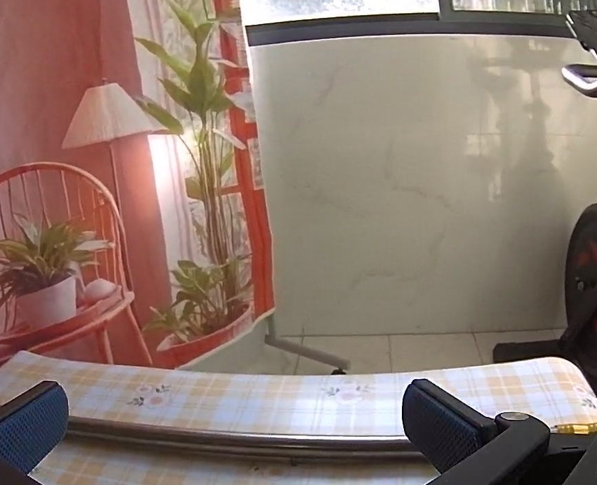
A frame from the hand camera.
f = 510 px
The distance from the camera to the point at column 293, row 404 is 66 centimeters.
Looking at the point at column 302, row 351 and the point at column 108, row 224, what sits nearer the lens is the point at column 108, row 224.
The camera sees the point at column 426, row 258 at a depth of 163 centimeters.
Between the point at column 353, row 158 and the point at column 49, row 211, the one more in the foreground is the point at column 49, row 211.
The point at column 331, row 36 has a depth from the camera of 145 centimeters.
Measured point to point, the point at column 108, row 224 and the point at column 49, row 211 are 15 centimeters apart.
